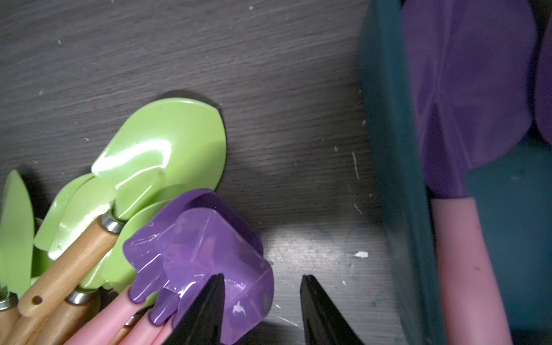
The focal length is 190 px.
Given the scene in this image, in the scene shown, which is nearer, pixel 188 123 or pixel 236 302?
pixel 236 302

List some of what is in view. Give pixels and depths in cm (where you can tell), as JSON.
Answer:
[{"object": "purple blade", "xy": [208, 239], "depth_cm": 10.3}, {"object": "blue box", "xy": [394, 179]}]

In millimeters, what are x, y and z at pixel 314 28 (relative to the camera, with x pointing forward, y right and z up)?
(114, 29, 80)

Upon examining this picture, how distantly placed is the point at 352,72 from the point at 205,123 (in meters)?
0.096

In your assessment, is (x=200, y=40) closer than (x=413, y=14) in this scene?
No

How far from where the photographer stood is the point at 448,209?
0.096 metres

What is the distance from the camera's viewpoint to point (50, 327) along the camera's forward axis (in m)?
0.148

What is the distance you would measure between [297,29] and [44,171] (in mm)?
232

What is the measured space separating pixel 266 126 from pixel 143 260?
4.50 inches

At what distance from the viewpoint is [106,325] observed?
13.5 centimetres

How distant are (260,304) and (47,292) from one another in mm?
156

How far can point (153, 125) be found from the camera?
0.130 metres

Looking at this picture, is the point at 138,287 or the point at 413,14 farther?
the point at 138,287

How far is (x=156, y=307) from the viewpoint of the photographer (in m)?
0.143

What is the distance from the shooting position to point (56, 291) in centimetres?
13.6

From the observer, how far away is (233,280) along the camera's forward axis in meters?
0.098

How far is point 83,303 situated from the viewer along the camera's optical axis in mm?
153

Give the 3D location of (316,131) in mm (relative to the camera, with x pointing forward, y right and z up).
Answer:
(122, 32, 25)
